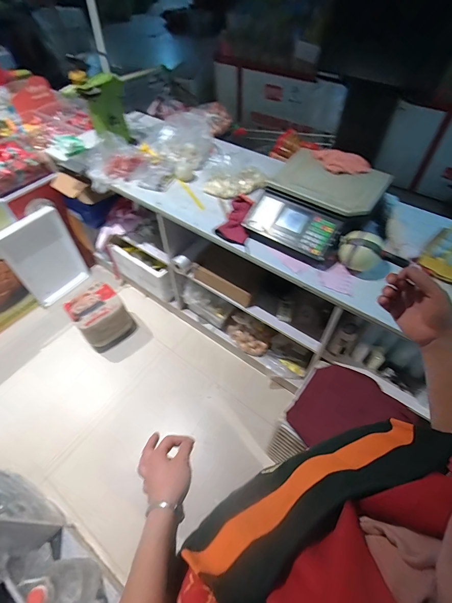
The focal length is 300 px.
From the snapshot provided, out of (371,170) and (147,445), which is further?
(371,170)

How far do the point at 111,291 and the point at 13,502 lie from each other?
38.58 inches

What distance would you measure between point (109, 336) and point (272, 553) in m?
1.670

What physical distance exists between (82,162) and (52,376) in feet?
3.552

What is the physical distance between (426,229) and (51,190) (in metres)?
1.710

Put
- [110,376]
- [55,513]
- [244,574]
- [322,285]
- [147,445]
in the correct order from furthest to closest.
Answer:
[110,376] → [55,513] → [322,285] → [147,445] → [244,574]

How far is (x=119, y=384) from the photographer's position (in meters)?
1.620

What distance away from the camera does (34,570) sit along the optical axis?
0.911m

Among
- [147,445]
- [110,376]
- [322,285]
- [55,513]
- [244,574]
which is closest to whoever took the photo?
[244,574]

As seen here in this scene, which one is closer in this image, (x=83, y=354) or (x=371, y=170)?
(x=371, y=170)

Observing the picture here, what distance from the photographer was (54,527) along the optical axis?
3.568 feet

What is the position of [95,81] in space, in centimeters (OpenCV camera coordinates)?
(-54.5, -91.9, 127.2)

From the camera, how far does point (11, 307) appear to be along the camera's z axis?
1750 millimetres

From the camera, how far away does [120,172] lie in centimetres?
131.8

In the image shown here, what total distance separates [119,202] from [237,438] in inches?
53.10

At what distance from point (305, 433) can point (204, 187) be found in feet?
3.274

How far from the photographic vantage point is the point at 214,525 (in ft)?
1.023

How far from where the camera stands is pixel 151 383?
5.313ft

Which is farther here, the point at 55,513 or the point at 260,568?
the point at 55,513

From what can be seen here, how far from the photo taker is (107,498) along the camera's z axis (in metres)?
1.314

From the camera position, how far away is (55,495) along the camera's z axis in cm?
126.9

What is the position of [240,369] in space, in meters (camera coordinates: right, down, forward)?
(0.074, 0.361, 1.612)

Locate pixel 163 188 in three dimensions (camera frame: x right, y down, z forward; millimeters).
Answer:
(-271, -490, 1318)
